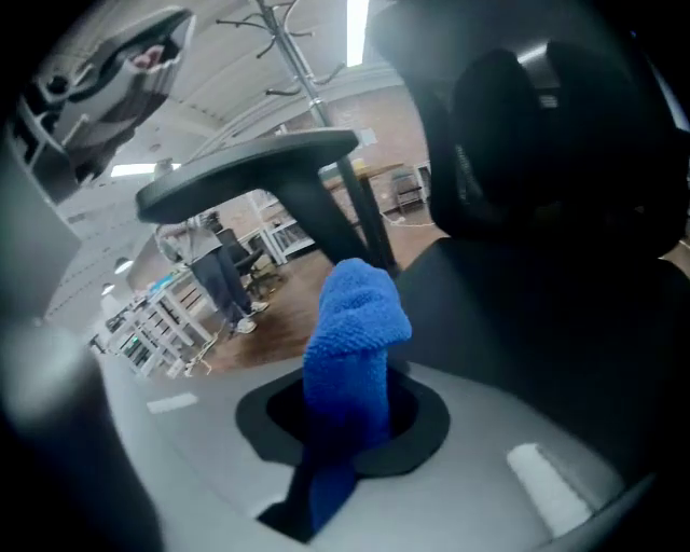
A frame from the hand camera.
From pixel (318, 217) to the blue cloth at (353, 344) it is 15 cm.
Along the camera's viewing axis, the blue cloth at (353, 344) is 7 cm out.
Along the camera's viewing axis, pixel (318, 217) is 18 cm out.
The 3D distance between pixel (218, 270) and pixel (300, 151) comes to 149 cm.
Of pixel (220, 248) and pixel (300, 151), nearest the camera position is pixel (300, 151).
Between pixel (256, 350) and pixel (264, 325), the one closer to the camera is pixel (256, 350).
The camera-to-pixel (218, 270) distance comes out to 119 cm.
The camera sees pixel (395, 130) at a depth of 218 cm.
